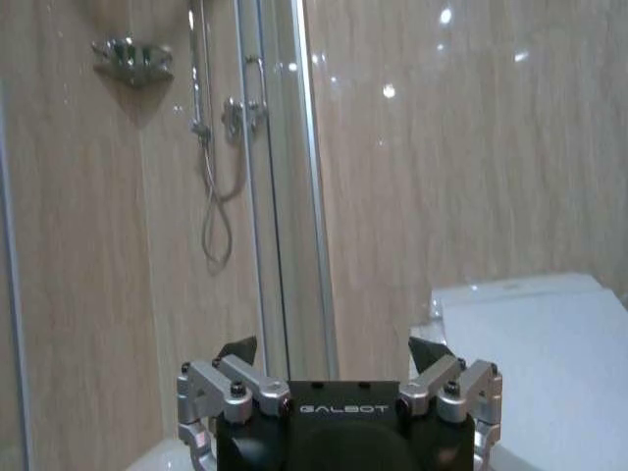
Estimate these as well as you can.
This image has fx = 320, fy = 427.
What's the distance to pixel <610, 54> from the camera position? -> 1.0 metres.
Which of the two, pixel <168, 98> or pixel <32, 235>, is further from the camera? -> Pixel <168, 98>.
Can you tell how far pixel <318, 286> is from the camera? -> 1.3 metres.
